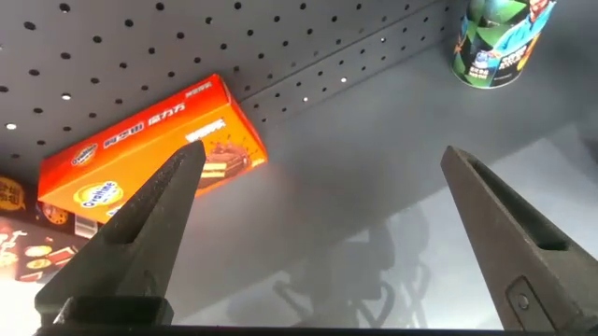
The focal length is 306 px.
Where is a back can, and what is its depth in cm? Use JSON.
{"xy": [495, 42], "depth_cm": 25.6}
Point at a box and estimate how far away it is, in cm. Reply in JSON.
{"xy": [159, 140], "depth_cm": 24.4}
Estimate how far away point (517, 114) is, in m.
0.292
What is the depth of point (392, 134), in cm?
31.3
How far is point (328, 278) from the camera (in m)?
0.262
